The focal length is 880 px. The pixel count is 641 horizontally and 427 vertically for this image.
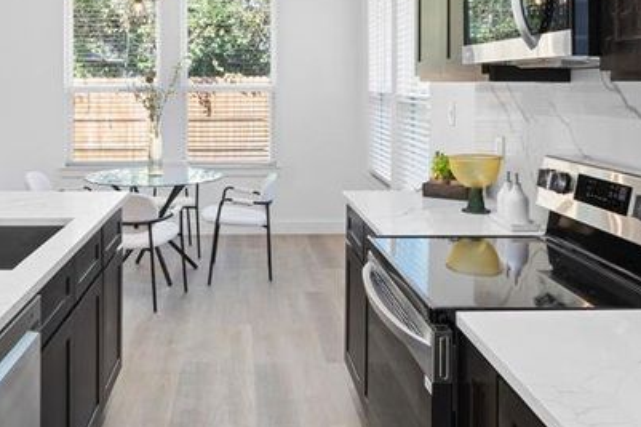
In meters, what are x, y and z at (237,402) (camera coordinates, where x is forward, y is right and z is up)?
(3.73, -0.36, -0.80)

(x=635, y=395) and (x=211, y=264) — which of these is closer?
(x=635, y=395)

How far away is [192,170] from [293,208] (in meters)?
2.01

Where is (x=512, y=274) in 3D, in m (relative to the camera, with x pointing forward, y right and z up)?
(2.16, 0.46, -0.15)

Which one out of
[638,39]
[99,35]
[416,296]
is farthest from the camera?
[99,35]

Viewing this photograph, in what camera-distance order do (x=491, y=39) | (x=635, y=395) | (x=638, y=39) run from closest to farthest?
(x=635, y=395)
(x=638, y=39)
(x=491, y=39)

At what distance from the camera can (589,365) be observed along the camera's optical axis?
1450 millimetres

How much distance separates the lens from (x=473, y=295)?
1.93 m

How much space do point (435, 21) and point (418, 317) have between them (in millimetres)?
1461

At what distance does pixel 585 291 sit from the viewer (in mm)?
1971

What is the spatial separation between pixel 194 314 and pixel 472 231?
2.66 metres

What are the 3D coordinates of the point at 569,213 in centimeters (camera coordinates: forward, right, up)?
(249, 68, 0)

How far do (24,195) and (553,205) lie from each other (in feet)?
6.87

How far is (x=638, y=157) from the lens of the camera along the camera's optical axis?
2.25 m

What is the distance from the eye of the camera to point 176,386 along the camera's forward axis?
3904 mm

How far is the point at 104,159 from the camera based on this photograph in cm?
775

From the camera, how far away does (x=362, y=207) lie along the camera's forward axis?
3.27m

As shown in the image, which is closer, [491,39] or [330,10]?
[491,39]

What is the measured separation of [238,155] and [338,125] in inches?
36.6

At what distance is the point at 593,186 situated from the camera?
2357 mm

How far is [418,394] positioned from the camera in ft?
6.56

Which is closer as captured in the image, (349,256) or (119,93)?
(349,256)

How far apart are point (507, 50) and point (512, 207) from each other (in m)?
0.84
